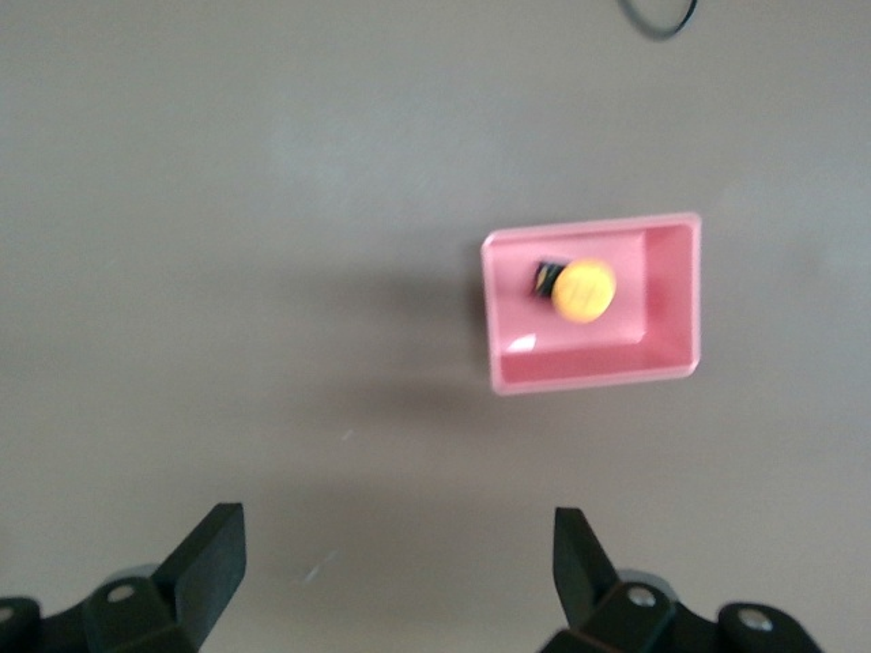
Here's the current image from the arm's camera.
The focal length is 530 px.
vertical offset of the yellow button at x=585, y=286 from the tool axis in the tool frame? Up 0.066 meters
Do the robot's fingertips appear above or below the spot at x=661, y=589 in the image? Above
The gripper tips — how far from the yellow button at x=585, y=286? 0.225 meters
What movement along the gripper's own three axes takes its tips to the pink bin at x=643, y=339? Right 0.180 meters / up 0.020 meters / forward 0.269 meters
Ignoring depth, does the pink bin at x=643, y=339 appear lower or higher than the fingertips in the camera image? Higher
